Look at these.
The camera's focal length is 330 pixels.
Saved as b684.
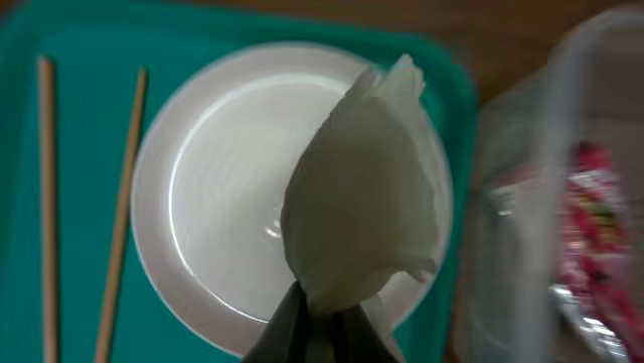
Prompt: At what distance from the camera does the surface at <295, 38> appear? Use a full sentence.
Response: Measured from the camera, the surface at <295, 38> is 0.188 m away.

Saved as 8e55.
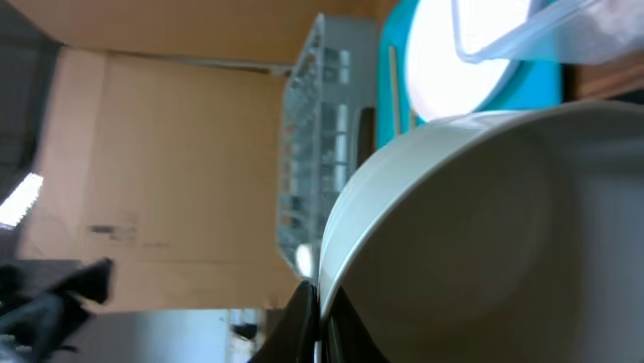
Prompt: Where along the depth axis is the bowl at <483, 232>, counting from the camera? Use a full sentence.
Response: From the look of it, the bowl at <483, 232> is 0.133 m from the camera.

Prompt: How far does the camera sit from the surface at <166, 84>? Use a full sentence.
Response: Measured from the camera, the surface at <166, 84> is 1.068 m away.

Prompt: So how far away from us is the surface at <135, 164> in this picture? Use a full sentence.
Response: In this image, the depth of the surface at <135, 164> is roughly 1.025 m.

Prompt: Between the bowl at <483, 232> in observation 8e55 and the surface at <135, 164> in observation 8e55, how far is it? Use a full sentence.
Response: The actual distance between the surface at <135, 164> in observation 8e55 and the bowl at <483, 232> in observation 8e55 is close to 1.104 m.

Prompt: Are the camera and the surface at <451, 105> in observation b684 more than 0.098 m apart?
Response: yep

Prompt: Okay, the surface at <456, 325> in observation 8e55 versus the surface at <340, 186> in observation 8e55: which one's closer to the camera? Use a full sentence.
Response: In the depth comparison of the surface at <456, 325> in observation 8e55 and the surface at <340, 186> in observation 8e55, the closer one is the surface at <456, 325> in observation 8e55.

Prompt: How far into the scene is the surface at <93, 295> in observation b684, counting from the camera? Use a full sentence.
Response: Along the camera's viewing axis, the surface at <93, 295> in observation b684 is 0.193 m out.

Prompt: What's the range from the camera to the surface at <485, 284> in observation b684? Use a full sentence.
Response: From where the picture was taken, the surface at <485, 284> in observation b684 is about 0.181 m away.

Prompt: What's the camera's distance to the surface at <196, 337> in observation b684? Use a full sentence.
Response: The z-distance from the camera to the surface at <196, 337> in observation b684 is 0.193 m.

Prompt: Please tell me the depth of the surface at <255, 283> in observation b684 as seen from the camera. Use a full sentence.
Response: The camera sees the surface at <255, 283> in observation b684 at a depth of 0.187 m.

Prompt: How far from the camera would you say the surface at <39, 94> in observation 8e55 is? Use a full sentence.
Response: From where the picture was taken, the surface at <39, 94> in observation 8e55 is about 2.757 m away.

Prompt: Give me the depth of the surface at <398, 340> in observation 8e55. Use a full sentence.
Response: The camera sees the surface at <398, 340> in observation 8e55 at a depth of 0.136 m.

